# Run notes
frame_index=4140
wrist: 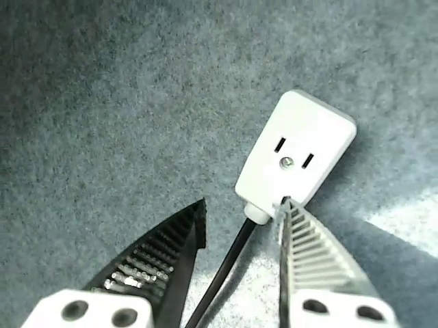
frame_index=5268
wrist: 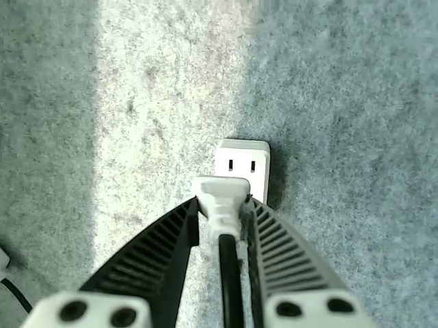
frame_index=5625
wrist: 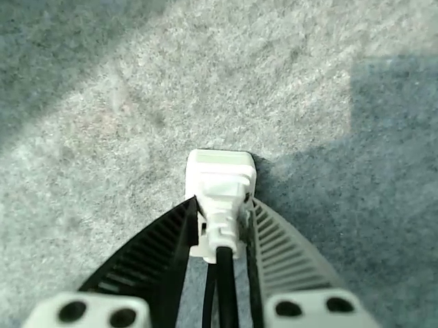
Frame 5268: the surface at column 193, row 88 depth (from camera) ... 18 centimetres.
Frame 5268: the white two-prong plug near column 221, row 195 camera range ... 13 centimetres.
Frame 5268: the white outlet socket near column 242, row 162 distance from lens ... 17 centimetres.
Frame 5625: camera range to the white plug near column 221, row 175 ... 12 centimetres.
